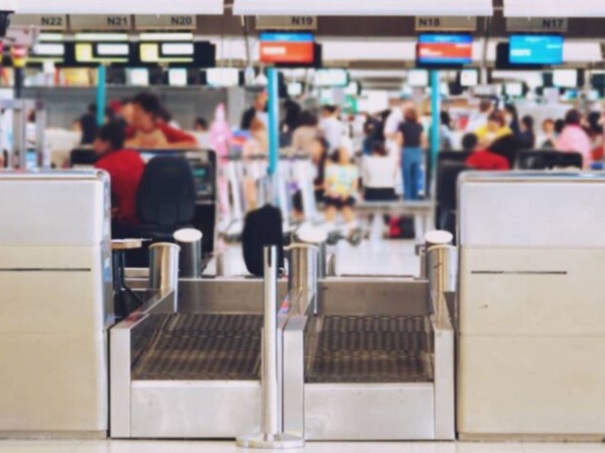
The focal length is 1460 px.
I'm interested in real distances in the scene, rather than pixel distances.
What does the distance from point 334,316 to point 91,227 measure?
213 centimetres

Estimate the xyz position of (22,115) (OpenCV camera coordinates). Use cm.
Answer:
(-338, -135, 1757)

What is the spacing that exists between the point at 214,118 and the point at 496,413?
25.5m

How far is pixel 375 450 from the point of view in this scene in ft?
22.9

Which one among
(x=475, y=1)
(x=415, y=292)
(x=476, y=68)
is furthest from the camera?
(x=476, y=68)

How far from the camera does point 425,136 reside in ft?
86.2

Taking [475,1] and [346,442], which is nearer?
[346,442]

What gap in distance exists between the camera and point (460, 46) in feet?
59.9

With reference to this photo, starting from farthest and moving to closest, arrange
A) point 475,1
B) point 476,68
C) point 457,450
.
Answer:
point 476,68 > point 475,1 > point 457,450

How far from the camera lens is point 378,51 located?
900 inches

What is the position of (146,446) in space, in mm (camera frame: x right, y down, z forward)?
(-761, 1073, 7078)

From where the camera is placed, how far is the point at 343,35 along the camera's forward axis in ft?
64.4

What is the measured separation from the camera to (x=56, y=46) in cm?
2018

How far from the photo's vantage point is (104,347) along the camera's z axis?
7221 millimetres

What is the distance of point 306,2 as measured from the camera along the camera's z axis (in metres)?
11.3

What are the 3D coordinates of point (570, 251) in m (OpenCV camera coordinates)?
(1.30, 0.12, 7.08)

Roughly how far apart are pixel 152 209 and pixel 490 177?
5073 mm

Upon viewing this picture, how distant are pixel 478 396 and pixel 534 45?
1143 centimetres

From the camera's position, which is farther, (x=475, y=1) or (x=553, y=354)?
(x=475, y=1)

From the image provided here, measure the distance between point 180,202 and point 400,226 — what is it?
957cm

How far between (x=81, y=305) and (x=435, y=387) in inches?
70.6

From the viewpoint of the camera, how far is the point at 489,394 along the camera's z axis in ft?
23.3

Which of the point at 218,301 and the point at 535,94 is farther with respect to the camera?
the point at 535,94
